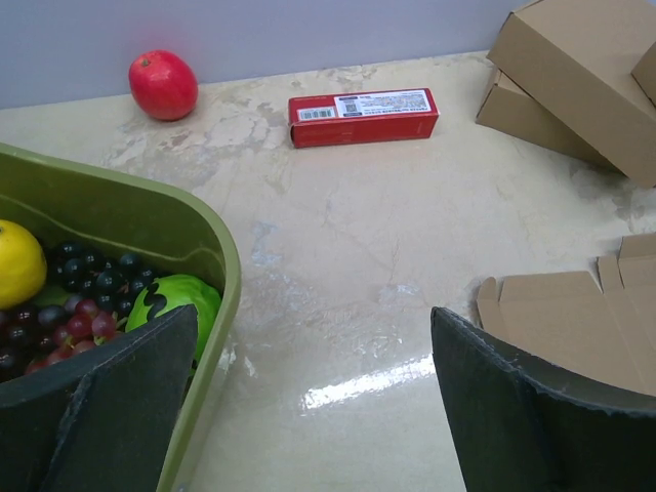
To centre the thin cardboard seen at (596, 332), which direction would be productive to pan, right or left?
Right.

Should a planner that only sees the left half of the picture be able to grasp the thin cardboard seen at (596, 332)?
No.

